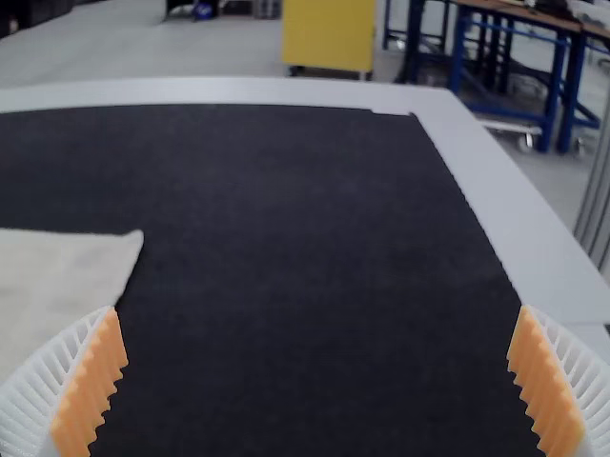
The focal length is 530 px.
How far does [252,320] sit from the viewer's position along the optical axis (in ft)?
1.320

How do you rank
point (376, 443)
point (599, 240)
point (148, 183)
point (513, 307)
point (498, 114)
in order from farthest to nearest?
point (498, 114)
point (599, 240)
point (148, 183)
point (513, 307)
point (376, 443)

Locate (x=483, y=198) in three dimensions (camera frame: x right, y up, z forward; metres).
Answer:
(0.213, 0.052, 0.623)

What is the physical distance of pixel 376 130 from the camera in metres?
0.798

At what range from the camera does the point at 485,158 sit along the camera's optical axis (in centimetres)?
74.6

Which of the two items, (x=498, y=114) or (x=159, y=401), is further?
(x=498, y=114)

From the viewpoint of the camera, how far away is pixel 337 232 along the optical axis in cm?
52.4

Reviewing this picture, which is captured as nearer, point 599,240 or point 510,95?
point 599,240

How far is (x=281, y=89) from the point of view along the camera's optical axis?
3.273 ft

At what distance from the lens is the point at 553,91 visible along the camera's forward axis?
9.405 ft

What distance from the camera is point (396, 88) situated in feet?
3.524

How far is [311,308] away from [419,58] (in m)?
3.924

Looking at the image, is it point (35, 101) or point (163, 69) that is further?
point (163, 69)

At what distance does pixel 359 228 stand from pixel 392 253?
0.053 metres

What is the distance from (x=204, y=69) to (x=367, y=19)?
52.95 inches

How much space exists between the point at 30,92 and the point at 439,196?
37.69 inches

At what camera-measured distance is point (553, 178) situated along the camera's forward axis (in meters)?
2.660

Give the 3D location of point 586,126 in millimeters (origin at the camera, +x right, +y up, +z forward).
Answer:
(1836, 764, 2982)

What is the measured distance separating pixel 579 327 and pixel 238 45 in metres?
4.782

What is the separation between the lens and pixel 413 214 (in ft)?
1.865

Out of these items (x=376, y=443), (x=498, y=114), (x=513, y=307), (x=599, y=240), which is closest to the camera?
(x=376, y=443)

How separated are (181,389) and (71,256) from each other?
8.12 inches

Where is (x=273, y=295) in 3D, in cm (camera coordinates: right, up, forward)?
(-3.2, -4.6, 43.1)
